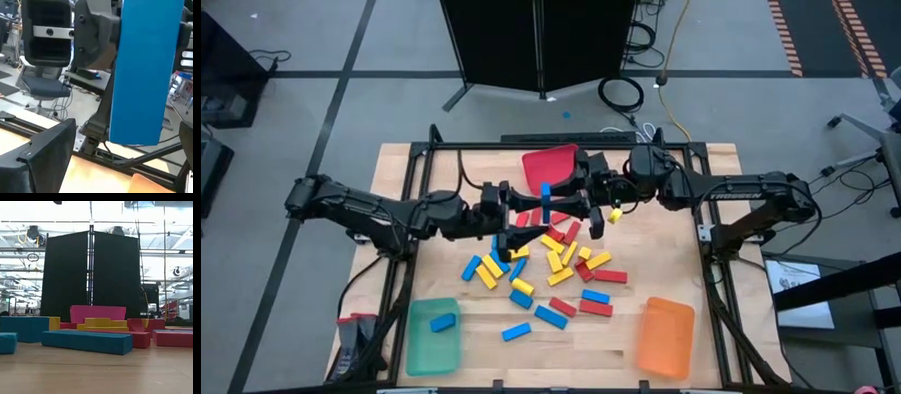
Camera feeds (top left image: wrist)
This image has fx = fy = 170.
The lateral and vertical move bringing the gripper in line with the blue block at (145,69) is 6 millimetres to the right and 38 millimetres up.
